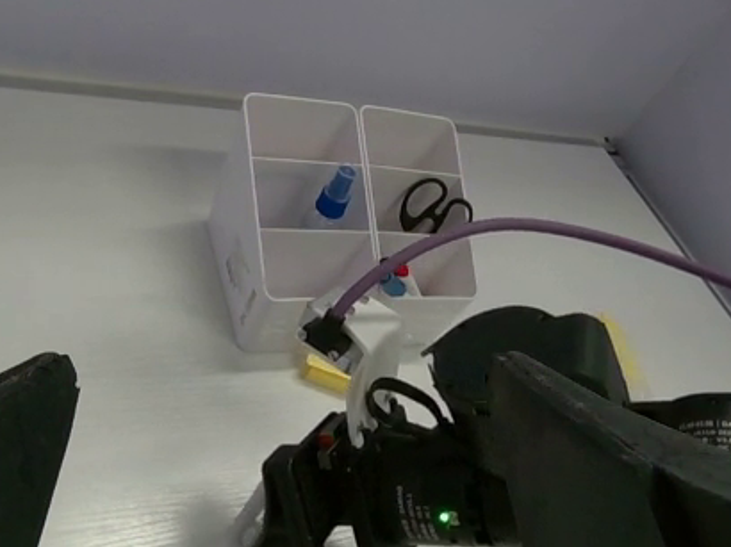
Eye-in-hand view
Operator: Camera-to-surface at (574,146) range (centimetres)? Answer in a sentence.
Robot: The surface at (574,146) appears at a camera distance of 95.3cm.
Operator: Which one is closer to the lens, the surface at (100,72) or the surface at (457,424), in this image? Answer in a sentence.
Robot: In the comparison between the surface at (100,72) and the surface at (457,424), the closer to the camera is the surface at (457,424).
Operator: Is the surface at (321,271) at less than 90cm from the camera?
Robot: Yes.
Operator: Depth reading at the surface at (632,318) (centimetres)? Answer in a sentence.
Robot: The distance from the camera to the surface at (632,318) is 76.0cm.
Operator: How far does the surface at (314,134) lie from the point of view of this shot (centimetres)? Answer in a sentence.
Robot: The surface at (314,134) appears at a camera distance of 56.4cm.
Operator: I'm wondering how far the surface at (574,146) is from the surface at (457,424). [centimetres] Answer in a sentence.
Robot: The straight-line distance between the surface at (457,424) and the surface at (574,146) is 73.4cm.
